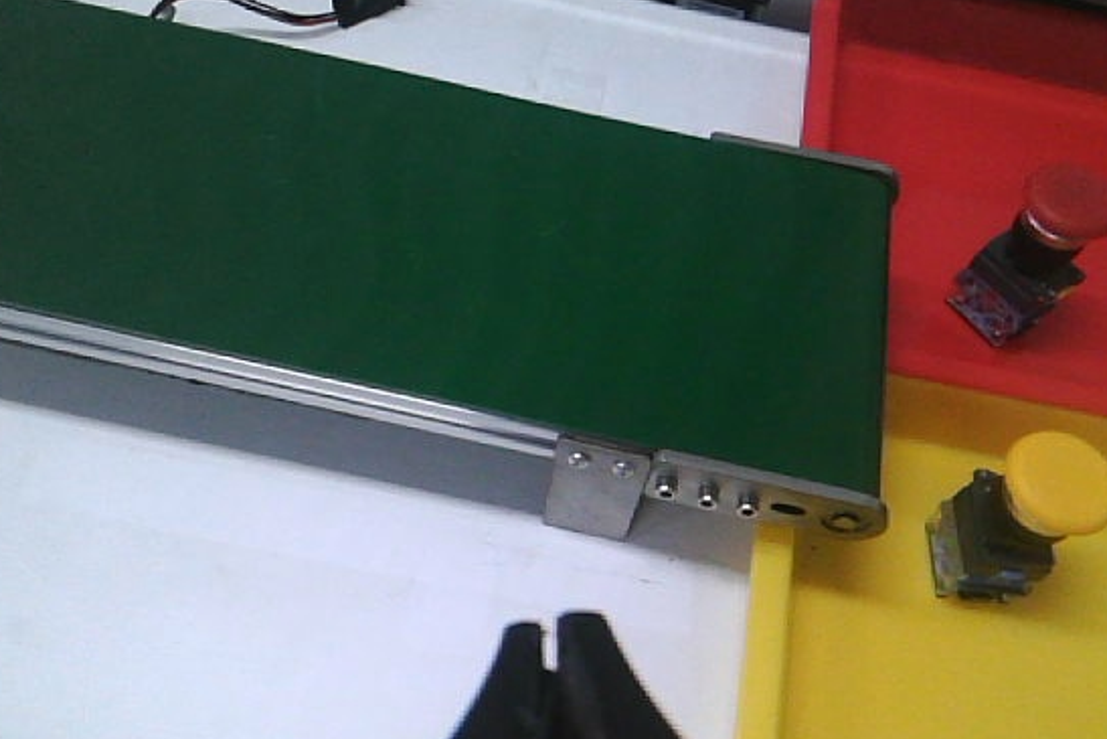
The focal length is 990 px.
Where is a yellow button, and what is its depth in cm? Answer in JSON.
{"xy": [1063, 488], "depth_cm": 33.1}
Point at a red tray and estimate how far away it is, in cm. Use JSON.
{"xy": [968, 88], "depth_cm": 54.0}
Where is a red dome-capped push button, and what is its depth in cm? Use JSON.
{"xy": [1071, 203], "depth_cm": 39.3}
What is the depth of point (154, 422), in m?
0.402
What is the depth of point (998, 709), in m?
0.369
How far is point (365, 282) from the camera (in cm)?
35.8
